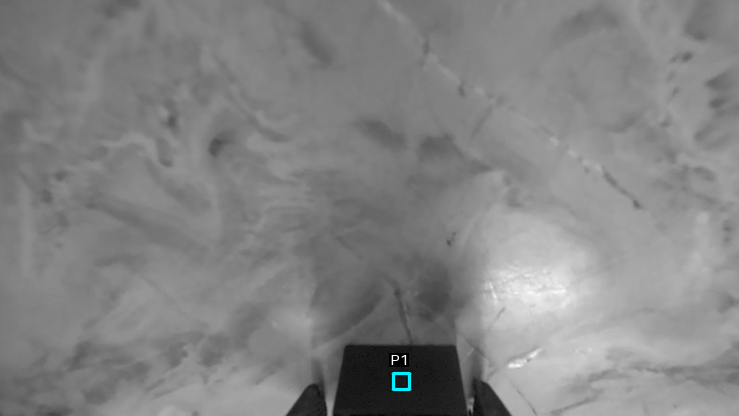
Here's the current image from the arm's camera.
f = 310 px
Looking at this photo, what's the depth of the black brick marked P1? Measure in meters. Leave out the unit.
0.080
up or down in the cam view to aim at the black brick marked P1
up
